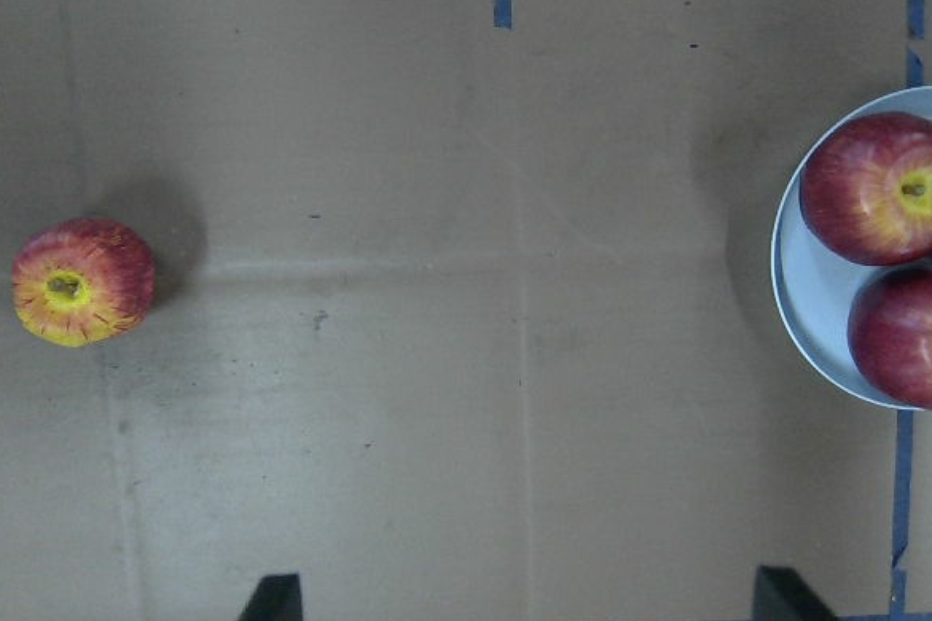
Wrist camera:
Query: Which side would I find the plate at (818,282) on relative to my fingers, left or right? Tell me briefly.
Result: That's right.
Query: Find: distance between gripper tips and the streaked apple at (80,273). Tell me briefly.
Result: 0.310 metres.
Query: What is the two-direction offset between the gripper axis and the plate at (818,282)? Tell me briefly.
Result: You'd move 0.185 metres to the right and 0.054 metres up.
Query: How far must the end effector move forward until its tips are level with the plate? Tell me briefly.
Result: Approx. 0.270 metres.
